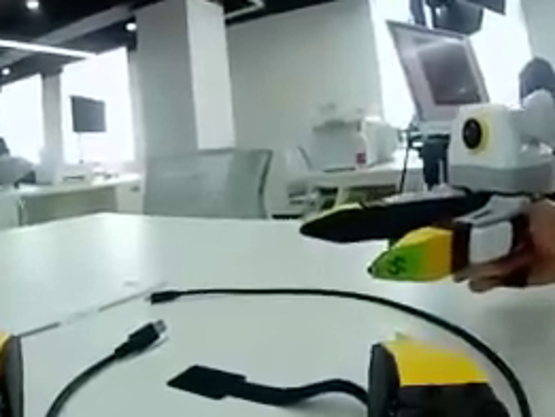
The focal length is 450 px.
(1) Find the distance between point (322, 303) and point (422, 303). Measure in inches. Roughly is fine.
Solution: It comes to 4 in.
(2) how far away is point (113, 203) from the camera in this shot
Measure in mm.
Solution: It's about 2801 mm away.
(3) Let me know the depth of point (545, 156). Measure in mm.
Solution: Point (545, 156) sits about 285 mm away.
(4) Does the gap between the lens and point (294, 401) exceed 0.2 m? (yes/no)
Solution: Yes
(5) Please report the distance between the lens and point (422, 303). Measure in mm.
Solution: Close to 407 mm.
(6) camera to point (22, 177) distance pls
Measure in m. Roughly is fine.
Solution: Maybe 2.95 m.
